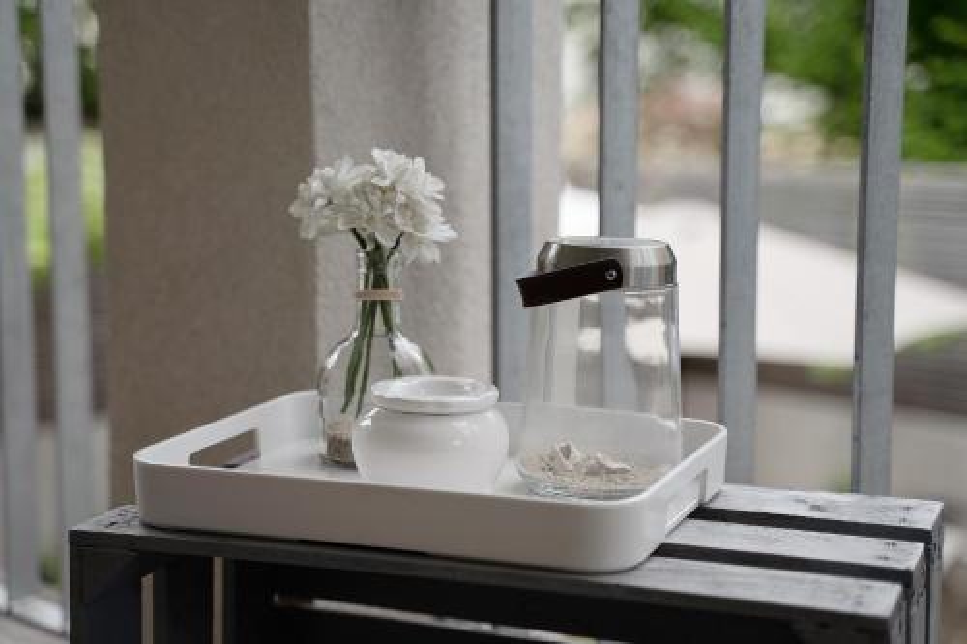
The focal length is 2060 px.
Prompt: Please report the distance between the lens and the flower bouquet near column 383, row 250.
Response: About 1.444 m.

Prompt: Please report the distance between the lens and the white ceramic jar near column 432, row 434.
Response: About 1.333 m.

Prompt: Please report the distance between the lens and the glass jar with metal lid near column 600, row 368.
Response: About 1.383 m.

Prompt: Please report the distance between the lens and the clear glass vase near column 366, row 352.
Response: About 1.459 m.

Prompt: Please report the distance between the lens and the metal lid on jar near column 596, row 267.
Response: About 1.320 m.

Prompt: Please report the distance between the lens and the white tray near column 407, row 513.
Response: About 1.291 m.

